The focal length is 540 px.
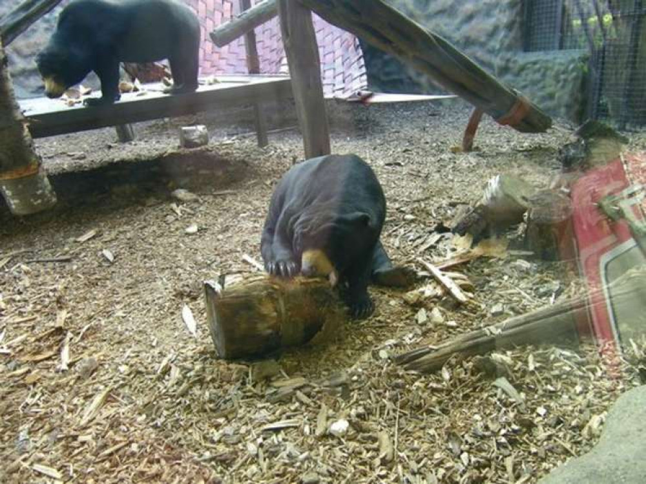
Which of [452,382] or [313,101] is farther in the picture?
[313,101]

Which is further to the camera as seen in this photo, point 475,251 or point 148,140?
point 148,140

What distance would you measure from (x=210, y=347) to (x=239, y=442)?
717 millimetres

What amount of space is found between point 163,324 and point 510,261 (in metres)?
2.16

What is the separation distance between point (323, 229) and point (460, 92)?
257cm

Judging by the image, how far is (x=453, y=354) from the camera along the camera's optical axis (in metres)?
2.52

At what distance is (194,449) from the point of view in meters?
2.17

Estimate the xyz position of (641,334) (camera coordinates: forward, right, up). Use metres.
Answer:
(2.49, 1.46, -0.42)

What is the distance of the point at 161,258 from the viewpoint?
4.08 meters

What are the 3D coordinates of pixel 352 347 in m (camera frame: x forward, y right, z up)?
(2.73, 0.15, -0.53)

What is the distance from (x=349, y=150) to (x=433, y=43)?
8.46ft

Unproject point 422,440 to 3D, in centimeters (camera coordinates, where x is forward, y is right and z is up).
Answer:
(212, 39, -77)

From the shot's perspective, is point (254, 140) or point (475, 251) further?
point (254, 140)

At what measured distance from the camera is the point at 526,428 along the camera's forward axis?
211 cm

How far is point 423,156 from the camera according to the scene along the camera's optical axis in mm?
6297

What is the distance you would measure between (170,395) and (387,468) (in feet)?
3.49

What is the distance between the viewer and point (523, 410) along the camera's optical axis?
2199 millimetres

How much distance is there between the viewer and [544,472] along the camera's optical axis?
1912 millimetres

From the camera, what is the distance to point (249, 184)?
18.6ft

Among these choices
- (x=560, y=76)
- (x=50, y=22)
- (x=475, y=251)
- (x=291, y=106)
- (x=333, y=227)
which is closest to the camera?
(x=333, y=227)

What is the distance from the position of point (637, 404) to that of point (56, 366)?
2.67 meters

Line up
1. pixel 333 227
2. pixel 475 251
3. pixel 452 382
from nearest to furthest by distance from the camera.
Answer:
pixel 452 382, pixel 333 227, pixel 475 251

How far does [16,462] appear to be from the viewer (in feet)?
7.18
